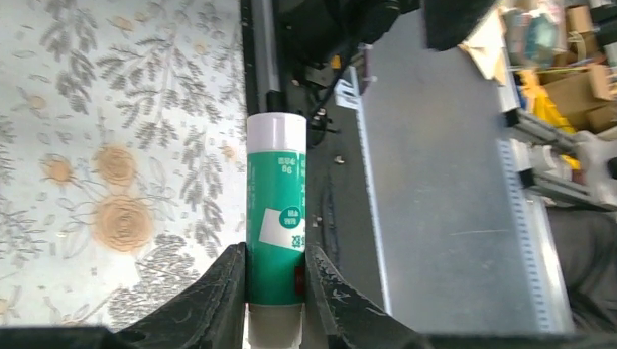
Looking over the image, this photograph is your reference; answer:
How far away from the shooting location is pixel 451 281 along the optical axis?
1.720 ft

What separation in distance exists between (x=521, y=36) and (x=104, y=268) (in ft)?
9.554

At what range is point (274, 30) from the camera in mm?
451

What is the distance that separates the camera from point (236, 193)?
1.192 ft

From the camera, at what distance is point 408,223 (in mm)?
505

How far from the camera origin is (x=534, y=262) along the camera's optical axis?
2.274 feet

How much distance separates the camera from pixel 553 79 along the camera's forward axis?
316.2 centimetres

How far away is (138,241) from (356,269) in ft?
0.705

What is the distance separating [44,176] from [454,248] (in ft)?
1.513

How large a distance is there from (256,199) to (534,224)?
2.367 ft

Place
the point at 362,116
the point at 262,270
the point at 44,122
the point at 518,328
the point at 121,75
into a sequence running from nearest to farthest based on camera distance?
1. the point at 262,270
2. the point at 44,122
3. the point at 121,75
4. the point at 362,116
5. the point at 518,328

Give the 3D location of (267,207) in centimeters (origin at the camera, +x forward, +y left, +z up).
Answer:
(13.3, 1.3, -1.0)

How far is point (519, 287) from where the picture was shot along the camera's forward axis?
0.638 metres

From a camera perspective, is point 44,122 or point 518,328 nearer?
point 44,122

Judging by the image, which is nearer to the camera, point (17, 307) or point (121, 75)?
point (17, 307)

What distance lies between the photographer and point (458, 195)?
1.959 ft

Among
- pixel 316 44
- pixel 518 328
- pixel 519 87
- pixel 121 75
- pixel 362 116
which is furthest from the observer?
pixel 519 87

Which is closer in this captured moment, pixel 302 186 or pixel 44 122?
pixel 302 186

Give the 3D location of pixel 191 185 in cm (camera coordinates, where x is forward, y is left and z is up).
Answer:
(33.6, 9.3, -0.8)

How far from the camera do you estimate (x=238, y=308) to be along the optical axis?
110 millimetres

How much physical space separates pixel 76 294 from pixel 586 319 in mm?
870

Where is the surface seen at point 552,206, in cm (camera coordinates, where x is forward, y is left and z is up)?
(84.7, -46.3, -6.2)

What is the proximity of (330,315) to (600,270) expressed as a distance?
1.002m
